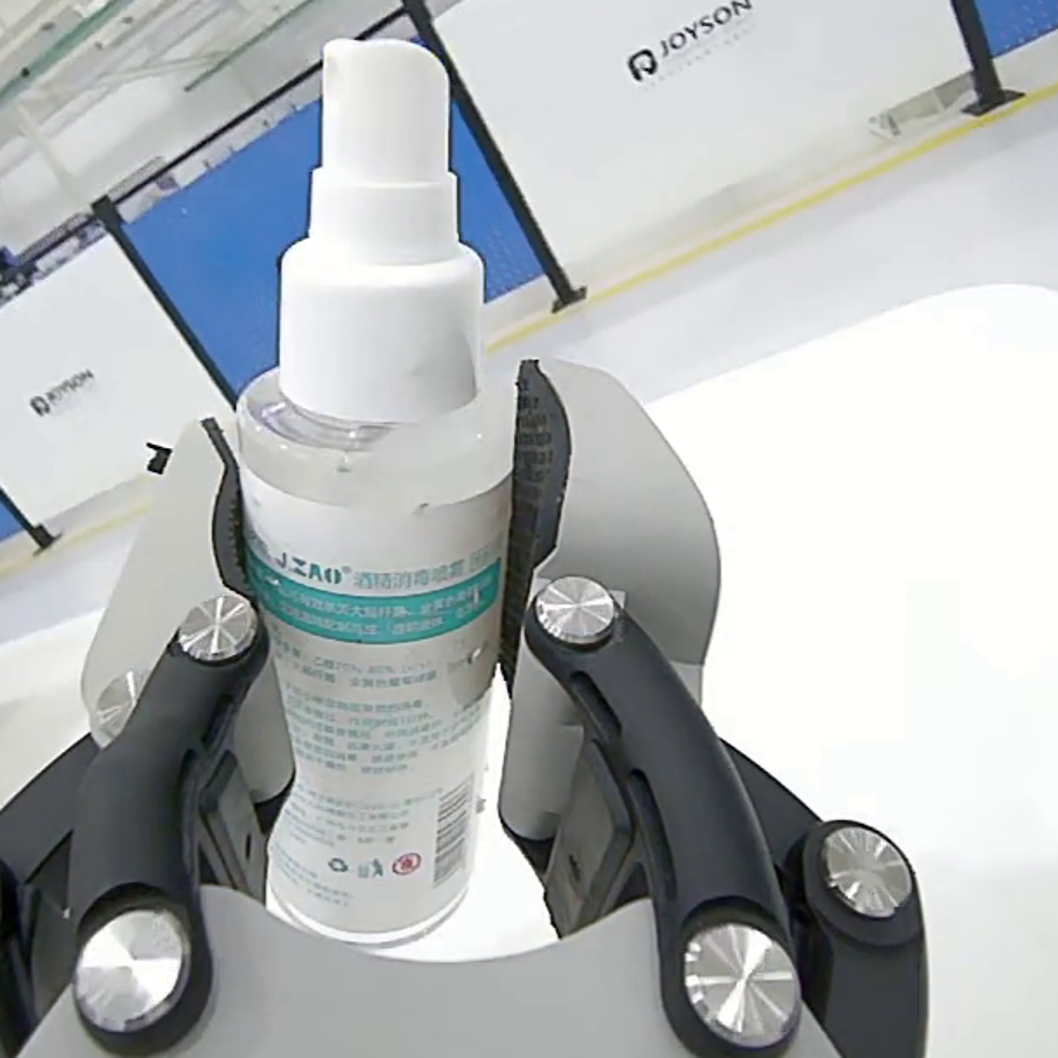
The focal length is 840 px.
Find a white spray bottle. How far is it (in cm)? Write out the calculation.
Pixel: (379, 443)
Opposite edges: (244, 494), (508, 494)
Span in the image = 508 − 244 = 264 px
Real span ≈ 3.3 cm
Distance from the camera = focal length × real span / span in the image = 840 × 3.3 / 264 = 10.5 cm
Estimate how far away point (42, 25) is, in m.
5.28
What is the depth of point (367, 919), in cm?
12.2
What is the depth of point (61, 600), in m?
3.16
